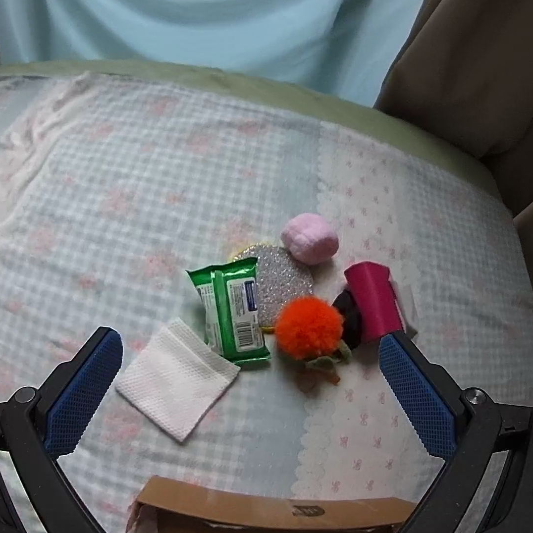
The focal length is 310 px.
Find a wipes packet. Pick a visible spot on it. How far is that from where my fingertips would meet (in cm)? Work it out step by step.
Where the fingertips would meet: at (251, 325), depth ≈ 13.1 cm
Wipes packet: at (228, 288), depth ≈ 31.6 cm
Ahead = object depth − fingertip depth = 31.6 − 13.1 = 18.5 cm
Right of the fingertips ≈ -2.4 cm
Down from the fingertips ≈ 1.0 cm
Total distance = √(ahead² + right² + down²) = √(18.5² + (-2.4)² + 1.0²) = 18.7 cm
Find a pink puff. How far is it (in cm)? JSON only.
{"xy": [310, 239], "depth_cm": 35.2}
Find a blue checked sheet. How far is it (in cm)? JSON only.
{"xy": [24, 214], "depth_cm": 34.9}
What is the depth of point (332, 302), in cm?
37.8
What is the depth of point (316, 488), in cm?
26.8
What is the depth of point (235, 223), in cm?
40.5
